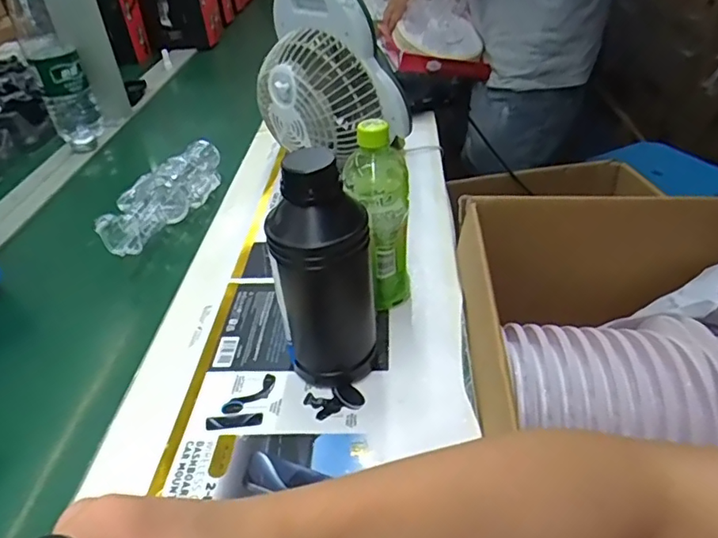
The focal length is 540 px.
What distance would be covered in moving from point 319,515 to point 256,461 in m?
0.231

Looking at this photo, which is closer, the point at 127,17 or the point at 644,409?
the point at 644,409

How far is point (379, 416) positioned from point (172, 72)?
1.208 meters

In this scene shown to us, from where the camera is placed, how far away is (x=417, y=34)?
1.217 metres

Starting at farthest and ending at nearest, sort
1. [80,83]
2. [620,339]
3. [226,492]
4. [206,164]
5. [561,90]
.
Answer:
[561,90] > [80,83] > [206,164] > [620,339] > [226,492]

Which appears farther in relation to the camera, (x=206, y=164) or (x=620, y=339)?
(x=206, y=164)

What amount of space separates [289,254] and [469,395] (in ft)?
0.714

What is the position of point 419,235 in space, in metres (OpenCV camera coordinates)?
(0.081, -0.045, 0.731)

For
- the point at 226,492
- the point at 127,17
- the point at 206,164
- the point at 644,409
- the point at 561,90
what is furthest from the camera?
the point at 127,17

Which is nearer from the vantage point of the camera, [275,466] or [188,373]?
[275,466]

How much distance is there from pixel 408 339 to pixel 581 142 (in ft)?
3.250

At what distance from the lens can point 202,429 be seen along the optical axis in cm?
49.6

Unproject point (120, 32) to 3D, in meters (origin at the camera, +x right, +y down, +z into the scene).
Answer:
(-0.635, -0.629, 1.452)

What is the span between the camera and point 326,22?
0.725m

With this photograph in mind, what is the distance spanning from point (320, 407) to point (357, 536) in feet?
0.825

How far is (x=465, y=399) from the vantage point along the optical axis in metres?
0.507

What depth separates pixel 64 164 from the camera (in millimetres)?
994

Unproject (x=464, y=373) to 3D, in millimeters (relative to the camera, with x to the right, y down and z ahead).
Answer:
(102, 102, 529)

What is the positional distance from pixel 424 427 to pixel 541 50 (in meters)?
0.910

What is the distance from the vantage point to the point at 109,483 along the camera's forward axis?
0.511 m

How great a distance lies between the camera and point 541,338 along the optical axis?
0.566 metres

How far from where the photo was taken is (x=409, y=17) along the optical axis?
123.8cm

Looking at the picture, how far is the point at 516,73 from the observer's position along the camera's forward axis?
45.01 inches
